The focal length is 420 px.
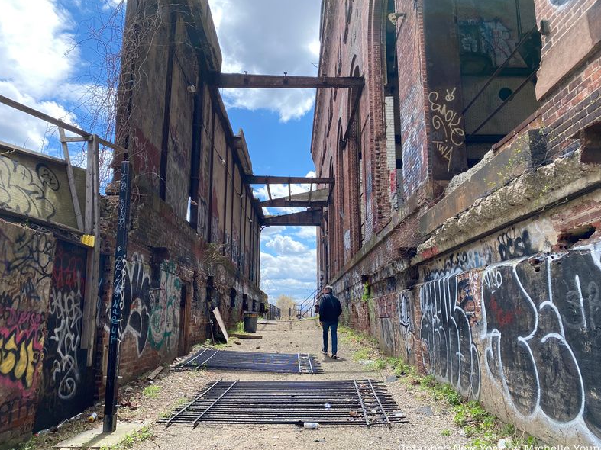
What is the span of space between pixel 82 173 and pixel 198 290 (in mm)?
6626

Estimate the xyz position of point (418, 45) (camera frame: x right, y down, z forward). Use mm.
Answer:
(2336, -3571, 8286)

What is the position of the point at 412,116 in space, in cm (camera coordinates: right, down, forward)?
(232, -225, 863)

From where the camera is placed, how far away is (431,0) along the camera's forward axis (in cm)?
833

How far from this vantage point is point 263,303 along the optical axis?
34.5 metres

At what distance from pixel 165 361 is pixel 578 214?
7508mm

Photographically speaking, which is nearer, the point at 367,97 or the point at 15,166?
the point at 15,166

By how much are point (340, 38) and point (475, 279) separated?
18.8 metres

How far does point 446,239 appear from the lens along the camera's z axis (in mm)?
5873

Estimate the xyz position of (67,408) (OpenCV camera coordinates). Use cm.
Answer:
(-272, 214, 487)

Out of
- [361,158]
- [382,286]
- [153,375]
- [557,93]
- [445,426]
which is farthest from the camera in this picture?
[361,158]

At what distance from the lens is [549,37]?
4.05m

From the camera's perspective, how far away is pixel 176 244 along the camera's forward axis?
924 cm

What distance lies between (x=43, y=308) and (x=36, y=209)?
1066 millimetres

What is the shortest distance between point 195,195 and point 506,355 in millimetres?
9926

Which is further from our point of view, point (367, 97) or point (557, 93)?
point (367, 97)

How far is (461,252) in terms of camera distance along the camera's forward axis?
18.3 feet

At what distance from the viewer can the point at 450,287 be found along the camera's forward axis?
5782mm

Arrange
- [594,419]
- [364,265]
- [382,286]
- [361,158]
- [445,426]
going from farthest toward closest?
[361,158]
[364,265]
[382,286]
[445,426]
[594,419]

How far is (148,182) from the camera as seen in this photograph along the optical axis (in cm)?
829

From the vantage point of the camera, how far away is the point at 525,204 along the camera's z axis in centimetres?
391

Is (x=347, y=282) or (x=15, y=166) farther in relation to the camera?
(x=347, y=282)

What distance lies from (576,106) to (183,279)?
849cm
